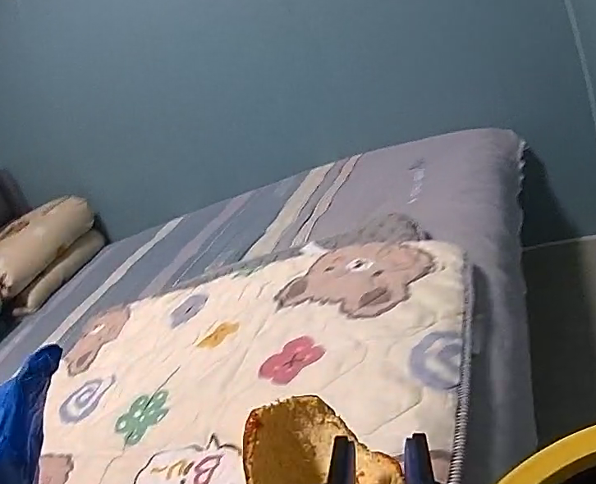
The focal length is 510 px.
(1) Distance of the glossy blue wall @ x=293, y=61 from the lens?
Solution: Roughly 1.68 m.
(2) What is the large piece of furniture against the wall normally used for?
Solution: It is a bed, used for sleeping or resting on.
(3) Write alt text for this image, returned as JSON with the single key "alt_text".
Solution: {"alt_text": "Tilted view of a bed with striped grey bedding and a cream cartoon bear mat, with a golden-brown item by a gripper in the foreground"}
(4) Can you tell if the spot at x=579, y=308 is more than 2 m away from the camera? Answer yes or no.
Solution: No.
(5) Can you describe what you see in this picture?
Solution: A bed against a blue-green wall has striped grey bedding and a cream quilted mat with bears and flowers on it, and a golden-brown, bread-like item is near two dark gripper tips at the bottom.
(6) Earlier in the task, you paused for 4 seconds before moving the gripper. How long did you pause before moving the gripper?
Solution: 4 seconds
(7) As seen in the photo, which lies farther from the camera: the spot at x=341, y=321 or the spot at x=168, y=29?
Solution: The spot at x=168, y=29.
